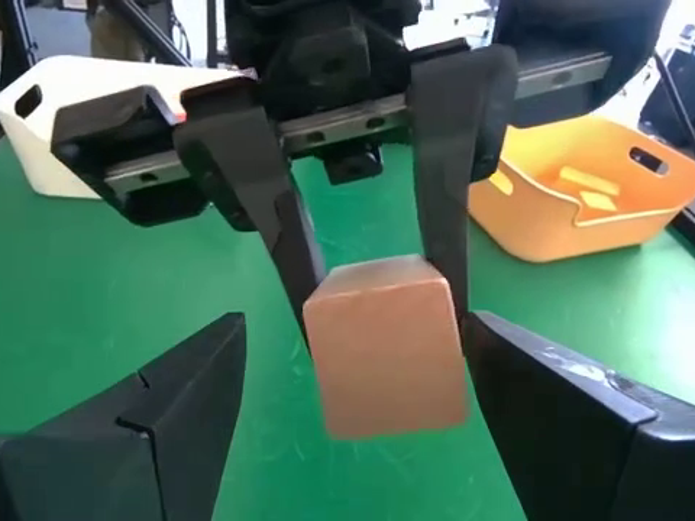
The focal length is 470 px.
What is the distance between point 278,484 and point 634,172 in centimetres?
45.7

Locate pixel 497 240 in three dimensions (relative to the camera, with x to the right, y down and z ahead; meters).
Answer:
(0.135, -0.018, 0.433)

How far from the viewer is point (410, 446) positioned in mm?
272

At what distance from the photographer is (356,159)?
0.574 feet

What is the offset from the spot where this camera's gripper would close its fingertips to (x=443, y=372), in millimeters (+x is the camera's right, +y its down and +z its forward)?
(15, 6, -13)

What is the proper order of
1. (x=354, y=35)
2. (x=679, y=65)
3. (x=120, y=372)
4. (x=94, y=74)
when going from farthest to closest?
(x=679, y=65) → (x=94, y=74) → (x=120, y=372) → (x=354, y=35)

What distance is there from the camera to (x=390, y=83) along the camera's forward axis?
14.9 centimetres

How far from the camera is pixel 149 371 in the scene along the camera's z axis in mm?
74

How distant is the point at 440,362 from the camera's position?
0.097m

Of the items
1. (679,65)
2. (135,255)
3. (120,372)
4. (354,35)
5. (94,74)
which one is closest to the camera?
(354,35)

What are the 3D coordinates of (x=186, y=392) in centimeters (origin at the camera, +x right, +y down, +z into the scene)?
(-2.4, 2.0, 6.9)

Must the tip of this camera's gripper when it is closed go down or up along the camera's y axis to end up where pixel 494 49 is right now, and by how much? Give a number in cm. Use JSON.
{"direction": "up", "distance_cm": 7.3}

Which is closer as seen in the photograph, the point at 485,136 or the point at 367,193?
the point at 485,136

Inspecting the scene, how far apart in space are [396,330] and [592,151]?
0.508 m

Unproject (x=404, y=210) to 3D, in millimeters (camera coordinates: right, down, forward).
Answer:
(55, -49, 465)

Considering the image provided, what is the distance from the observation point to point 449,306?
0.093m

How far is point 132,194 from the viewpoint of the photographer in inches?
7.07

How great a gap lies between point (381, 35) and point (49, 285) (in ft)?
0.986

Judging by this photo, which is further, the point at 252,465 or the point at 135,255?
the point at 135,255

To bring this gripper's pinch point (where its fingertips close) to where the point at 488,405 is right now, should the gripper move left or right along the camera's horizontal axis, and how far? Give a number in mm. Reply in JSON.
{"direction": "right", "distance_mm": 24}

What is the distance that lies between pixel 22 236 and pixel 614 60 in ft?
1.317

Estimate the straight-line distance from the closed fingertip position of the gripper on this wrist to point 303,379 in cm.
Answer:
19.8

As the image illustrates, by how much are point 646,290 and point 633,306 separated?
0.108ft

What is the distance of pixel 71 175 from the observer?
381mm

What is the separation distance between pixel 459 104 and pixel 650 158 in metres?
0.453

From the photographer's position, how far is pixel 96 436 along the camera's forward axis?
0.178 ft
